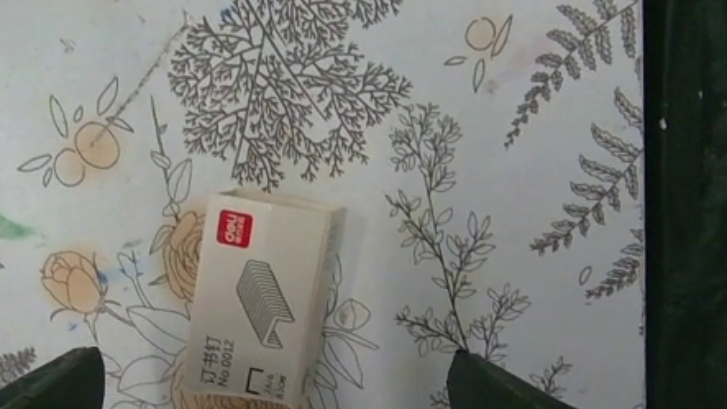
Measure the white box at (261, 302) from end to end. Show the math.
Actual size ≈ 5.3 cm
Opposite edges: (246, 396), (278, 198)
Size in the image = √((278 - 246)² + (396 - 198)²) = 201 px
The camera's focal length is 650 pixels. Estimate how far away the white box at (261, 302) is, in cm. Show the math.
Distance from the camera = focal length · actual size / size in the image = 650 · 5.3 / 201 = 17.1 cm
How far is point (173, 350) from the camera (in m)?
0.185
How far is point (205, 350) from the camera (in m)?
0.169
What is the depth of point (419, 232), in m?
0.171
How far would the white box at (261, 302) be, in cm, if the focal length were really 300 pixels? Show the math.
Distance from the camera = focal length · actual size / size in the image = 300 · 5.3 / 201 = 7.9 cm
